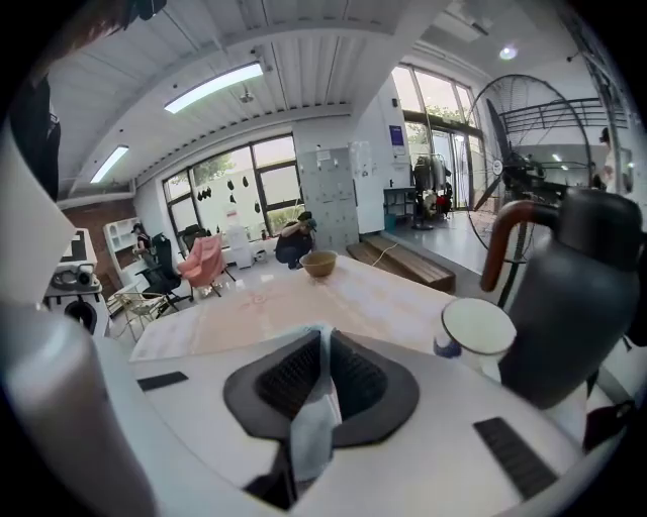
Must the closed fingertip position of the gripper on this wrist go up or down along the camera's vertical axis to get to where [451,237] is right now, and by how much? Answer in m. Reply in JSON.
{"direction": "up", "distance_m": 0.329}

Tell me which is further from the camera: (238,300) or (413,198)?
(413,198)

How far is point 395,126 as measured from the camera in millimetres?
2558

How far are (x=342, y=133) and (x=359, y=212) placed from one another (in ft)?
5.548

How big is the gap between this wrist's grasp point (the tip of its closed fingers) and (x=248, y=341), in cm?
21.6

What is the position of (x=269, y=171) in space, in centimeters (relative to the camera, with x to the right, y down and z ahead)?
(-124.7, -186.8, 295.9)

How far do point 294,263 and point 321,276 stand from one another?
183.6 cm

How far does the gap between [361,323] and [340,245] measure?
2671mm

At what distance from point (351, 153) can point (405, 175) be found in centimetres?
141.9

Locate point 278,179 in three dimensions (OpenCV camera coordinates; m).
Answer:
(-1.050, -1.694, 3.041)

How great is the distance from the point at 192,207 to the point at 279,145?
252.1cm

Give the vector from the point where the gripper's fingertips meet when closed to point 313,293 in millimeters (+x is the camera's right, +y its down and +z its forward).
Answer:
(-24, 38, 264)

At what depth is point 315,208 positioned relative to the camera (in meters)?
2.647

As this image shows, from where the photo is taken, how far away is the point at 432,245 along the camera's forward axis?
1716 mm

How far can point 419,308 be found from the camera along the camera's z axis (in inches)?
10.06

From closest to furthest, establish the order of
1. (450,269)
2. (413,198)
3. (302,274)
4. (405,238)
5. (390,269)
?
(302,274)
(450,269)
(390,269)
(405,238)
(413,198)

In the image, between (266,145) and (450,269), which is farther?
(266,145)

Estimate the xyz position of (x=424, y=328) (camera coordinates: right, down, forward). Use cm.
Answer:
(15.9, 11.8, 21.0)

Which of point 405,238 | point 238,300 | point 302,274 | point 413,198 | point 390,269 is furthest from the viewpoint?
point 413,198

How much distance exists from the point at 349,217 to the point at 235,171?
2.742 m

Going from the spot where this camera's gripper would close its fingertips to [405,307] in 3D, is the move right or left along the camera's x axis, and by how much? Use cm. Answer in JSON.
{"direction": "right", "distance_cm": 16.0}

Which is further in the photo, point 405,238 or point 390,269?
point 405,238

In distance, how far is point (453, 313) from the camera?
0.121 metres

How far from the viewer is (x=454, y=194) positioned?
136.00 inches

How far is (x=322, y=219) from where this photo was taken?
8.916 ft

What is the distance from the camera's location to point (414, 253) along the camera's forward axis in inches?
70.96

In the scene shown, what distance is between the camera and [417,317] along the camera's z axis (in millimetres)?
236
